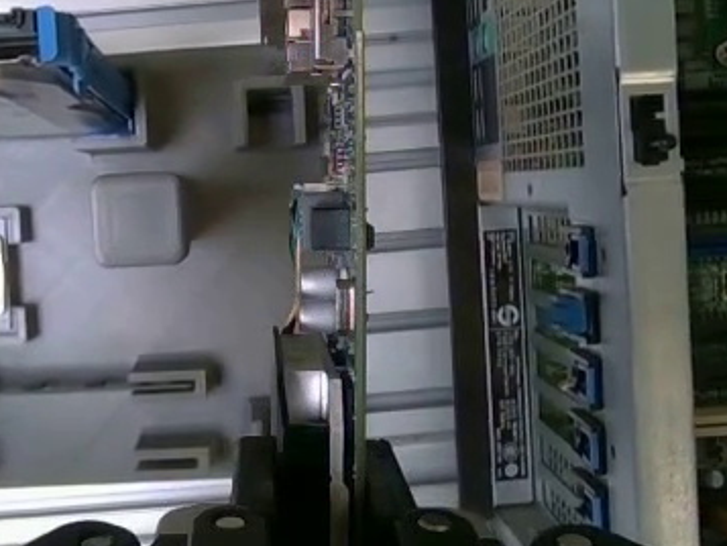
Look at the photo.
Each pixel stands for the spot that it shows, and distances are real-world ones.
The distance of the point at (37, 237) from the point at (703, 174) is about 314 millimetres.
The distance from the camera to the point at (683, 343) is 239 millimetres.
The distance from the camera to the point at (611, 123) comes out to 236 millimetres.
For the point at (660, 15) versus the point at (37, 237), the deeper object is the point at (37, 237).
The point at (375, 373) has a depth from the camera of 405 millimetres.
